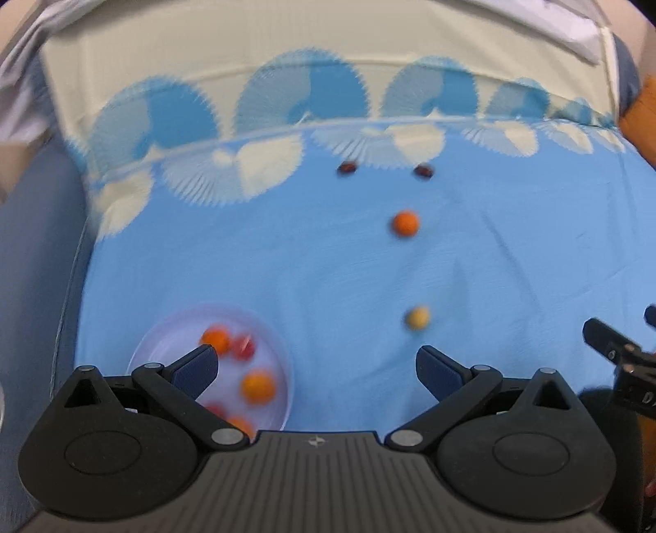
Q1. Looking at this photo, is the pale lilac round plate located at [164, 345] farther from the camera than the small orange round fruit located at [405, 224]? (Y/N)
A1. N.

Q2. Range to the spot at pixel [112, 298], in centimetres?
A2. 37.4 centimetres.

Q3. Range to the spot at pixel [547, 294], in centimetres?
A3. 33.9 centimetres.

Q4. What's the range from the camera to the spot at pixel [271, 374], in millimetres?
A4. 292 millimetres.

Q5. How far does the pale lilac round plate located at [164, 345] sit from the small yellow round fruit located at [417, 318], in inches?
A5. 11.7 inches.

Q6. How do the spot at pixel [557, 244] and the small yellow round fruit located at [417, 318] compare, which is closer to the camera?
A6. The small yellow round fruit located at [417, 318].

